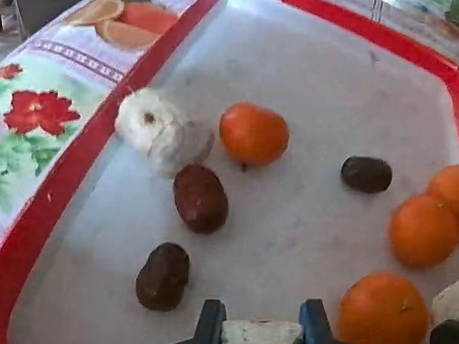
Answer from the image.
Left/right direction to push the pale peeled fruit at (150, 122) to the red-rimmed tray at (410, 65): right.
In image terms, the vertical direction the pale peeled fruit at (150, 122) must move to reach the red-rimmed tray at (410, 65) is up.
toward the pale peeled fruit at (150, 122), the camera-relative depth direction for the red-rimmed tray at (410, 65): closer
